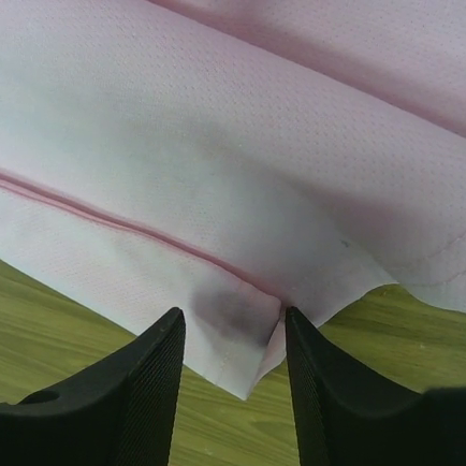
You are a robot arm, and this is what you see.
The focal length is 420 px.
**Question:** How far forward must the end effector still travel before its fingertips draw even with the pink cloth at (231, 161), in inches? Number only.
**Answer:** 0.6

